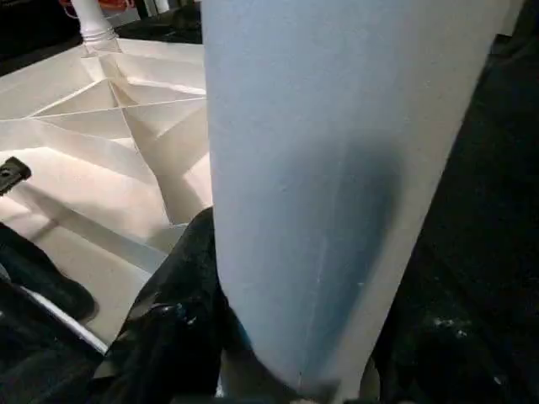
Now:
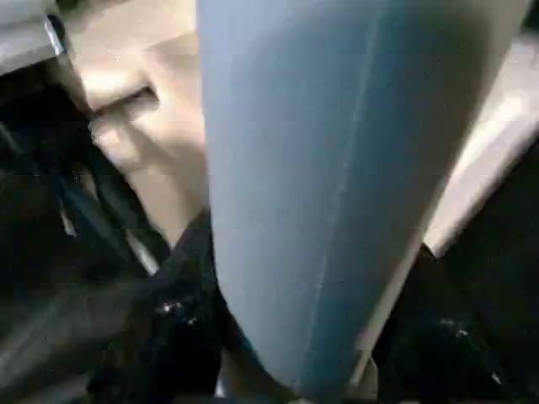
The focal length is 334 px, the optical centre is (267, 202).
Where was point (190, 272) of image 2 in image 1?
on the gripper
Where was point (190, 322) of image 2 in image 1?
on the gripper
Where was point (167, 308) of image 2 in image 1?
on the gripper
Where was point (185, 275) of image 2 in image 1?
on the gripper
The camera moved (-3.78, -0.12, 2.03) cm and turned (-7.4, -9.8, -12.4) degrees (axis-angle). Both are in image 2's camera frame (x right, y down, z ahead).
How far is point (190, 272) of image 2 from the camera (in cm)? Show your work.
In image 1: it moves with the camera, so can't triangulate
Depth ≈ 7.1 cm
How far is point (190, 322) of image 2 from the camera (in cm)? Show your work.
In image 1: it moves with the camera, so can't triangulate
Depth ≈ 6.4 cm
